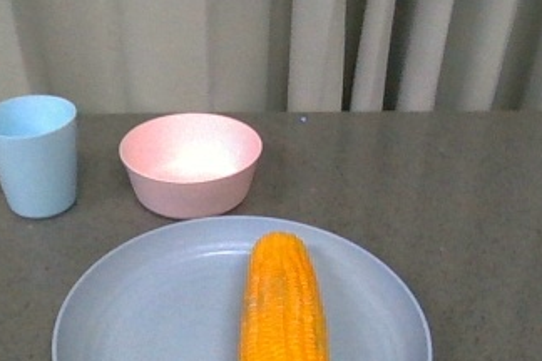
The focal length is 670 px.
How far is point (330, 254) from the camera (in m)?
0.463
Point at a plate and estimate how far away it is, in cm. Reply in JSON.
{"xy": [148, 323], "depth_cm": 43.4}
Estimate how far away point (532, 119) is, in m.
0.699
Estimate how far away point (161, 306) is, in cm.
44.7
